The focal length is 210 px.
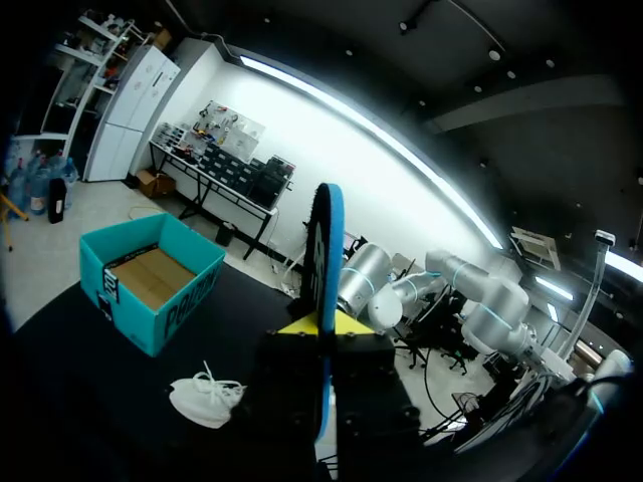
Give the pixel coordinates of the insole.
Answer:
(324, 252)

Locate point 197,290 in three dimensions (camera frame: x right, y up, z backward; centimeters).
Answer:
(-34.4, -14.6, -48.4)

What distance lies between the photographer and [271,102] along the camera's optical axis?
2.830 m

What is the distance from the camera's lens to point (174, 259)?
639 millimetres

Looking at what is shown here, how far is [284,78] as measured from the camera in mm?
2409

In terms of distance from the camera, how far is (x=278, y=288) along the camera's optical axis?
261.5 cm

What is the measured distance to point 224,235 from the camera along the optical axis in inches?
105.12

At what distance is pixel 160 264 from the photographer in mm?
560

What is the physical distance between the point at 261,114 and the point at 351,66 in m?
1.625

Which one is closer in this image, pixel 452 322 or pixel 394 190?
pixel 452 322

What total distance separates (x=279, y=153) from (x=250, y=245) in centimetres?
149.0

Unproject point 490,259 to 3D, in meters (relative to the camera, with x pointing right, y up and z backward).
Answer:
(3.951, -0.549, -3.894)

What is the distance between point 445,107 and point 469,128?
715 mm

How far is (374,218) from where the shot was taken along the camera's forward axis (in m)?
3.316

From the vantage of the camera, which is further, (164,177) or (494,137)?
(164,177)

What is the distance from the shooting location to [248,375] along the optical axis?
43.8cm

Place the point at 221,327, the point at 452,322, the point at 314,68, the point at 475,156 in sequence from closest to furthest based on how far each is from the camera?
1. the point at 221,327
2. the point at 452,322
3. the point at 314,68
4. the point at 475,156

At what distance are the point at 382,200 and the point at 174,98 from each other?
154.12 inches
